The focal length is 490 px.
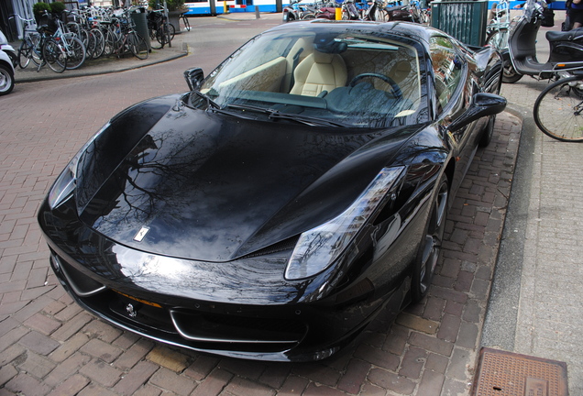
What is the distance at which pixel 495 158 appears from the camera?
506 cm

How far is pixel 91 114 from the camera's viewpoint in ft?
23.1

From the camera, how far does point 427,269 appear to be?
278cm

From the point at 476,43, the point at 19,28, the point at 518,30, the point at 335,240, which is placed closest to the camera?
the point at 335,240

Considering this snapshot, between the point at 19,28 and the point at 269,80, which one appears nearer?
the point at 269,80

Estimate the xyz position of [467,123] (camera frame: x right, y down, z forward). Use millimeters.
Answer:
(1154, -489, 3207)

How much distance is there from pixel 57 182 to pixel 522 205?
347 centimetres

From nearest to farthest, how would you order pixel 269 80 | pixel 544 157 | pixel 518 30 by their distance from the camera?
1. pixel 269 80
2. pixel 544 157
3. pixel 518 30

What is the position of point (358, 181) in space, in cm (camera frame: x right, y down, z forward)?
(32, -8, 234)

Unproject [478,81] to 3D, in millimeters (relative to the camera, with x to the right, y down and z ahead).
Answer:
(1685, -1051, 4406)

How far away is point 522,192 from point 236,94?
2.64m

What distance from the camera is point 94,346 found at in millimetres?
2518

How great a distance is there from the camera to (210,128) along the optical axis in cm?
296

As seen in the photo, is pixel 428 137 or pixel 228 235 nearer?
pixel 228 235

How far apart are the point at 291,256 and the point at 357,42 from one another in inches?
77.2

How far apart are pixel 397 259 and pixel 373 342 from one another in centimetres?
53

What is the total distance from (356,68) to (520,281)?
1.73 metres

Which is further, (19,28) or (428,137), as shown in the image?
(19,28)

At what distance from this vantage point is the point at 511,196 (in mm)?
4199

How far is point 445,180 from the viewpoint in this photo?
9.57ft

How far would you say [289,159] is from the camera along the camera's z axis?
2.61 metres

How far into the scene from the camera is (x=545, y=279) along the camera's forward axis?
3057 millimetres

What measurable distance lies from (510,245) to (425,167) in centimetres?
130
